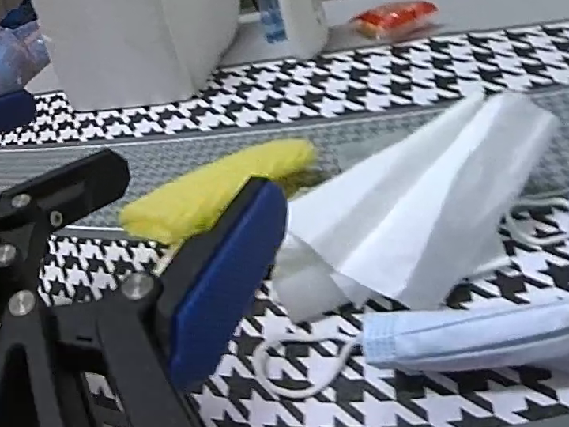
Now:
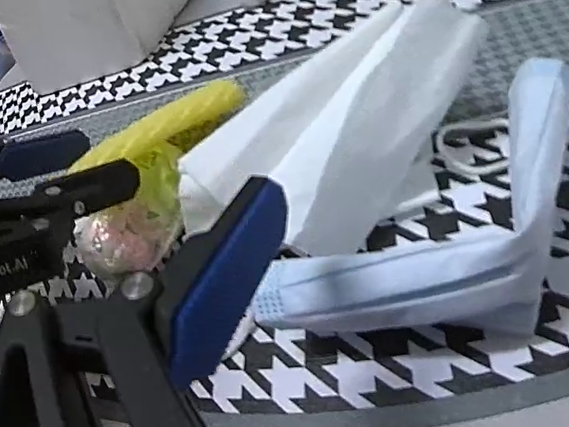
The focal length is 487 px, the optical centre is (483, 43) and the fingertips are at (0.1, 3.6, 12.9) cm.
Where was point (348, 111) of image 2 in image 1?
[447, 191]
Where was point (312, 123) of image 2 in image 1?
[406, 195]
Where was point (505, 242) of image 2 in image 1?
out of view
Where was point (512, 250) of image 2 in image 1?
out of view
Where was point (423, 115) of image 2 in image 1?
[503, 195]
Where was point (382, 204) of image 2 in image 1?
[463, 267]
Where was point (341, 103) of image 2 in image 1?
[439, 183]
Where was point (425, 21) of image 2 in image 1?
[510, 114]
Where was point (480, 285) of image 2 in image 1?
[567, 335]
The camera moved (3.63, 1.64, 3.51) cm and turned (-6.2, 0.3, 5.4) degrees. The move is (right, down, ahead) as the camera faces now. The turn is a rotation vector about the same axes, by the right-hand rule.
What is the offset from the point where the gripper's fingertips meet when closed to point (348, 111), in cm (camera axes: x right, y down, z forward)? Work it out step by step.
In image 1: (447, 191)
Lens distortion: small
Without the rotation = (447, 191) rotated by (6.2, -0.3, -5.4) degrees = (457, 138)
Shift in x = 457 − 348 = 109 px
Pixels from centre = 457 − 483 = -26 px
Depth = (focal length × move right − pixels from centre × move ahead) / shift = (487 × 3.63 − (-26) × 3.51) / 109 = (1767.81 − (-91.26)) / 109 = 1859.07 / 109 = 17.1 cm
Right of the camera ≈ -4.9 cm
Down from the camera ≈ 2.5 cm
From the fingertips = (right, down, depth) − fingertips = (-4.9, 2.5, 17.1) − (0.1, 3.6, 12.9) = (-5.0, -1.1, 4.2) cm
Between the fingers? no
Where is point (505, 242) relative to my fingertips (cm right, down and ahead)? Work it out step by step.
In image 1: out of view, so can't triangulate
Estimated depth ≈ 11.1 cm
Right of the camera ≈ 0.5 cm
Down from the camera ≈ 4.8 cm
From the fingertips = (right, down, depth) − fingertips = (0.5, 4.8, 11.1) − (0.1, 3.6, 12.9) = (0.4, 1.2, -1.8) cm
Between the fingers? yes
